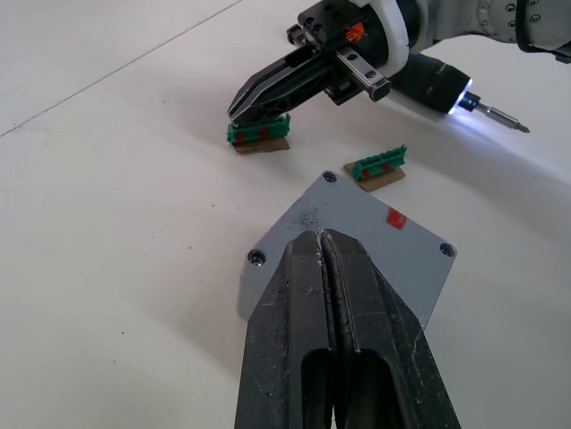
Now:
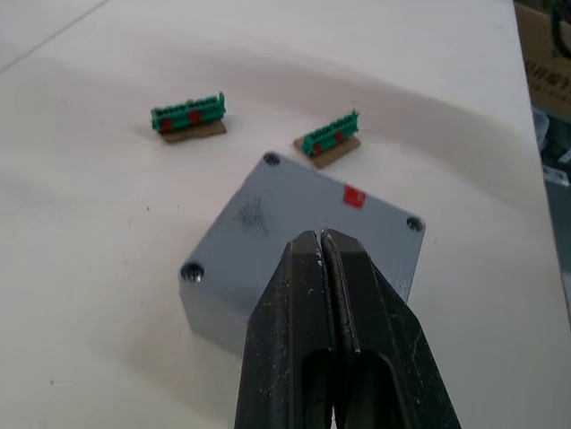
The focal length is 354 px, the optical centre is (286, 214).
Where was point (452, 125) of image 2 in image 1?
[496, 169]
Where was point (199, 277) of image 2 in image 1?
[260, 264]
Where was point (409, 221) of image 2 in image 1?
[442, 246]
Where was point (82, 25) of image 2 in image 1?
[178, 44]
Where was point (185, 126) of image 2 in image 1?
[254, 139]
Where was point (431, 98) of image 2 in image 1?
[480, 142]
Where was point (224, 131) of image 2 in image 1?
[287, 148]
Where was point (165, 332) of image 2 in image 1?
[219, 309]
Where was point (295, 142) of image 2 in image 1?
[345, 166]
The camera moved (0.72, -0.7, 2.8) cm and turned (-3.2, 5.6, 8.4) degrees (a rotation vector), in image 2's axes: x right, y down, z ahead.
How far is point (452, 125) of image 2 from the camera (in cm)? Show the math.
Match in image 1: (496, 169)
Lens distortion: small
With the camera's turn undone = (496, 169) rotated by (3.2, -5.6, -8.4) degrees = (444, 125)
Disparity in x = 444 - 452 = -8 px, too small to triangulate
Depth by eye ~ 28.7 cm
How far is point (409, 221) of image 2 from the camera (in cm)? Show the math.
Match in image 1: (442, 246)
Lens distortion: small
With the camera's turn undone = (442, 246) rotated by (3.2, -5.6, -8.4) degrees = (404, 206)
Disparity in y = 206 - 221 = -15 px
Pixels from centre = 206 - 214 = -8 px
Depth = (focal length * move down - pixels from centre * move ahead) / disparity = (354 * (-0.7) - (-8) * 2.8) / (-15) = (-247.8 - (-22.4)) / (-15) = -225.4 / (-15) = 15.0 cm
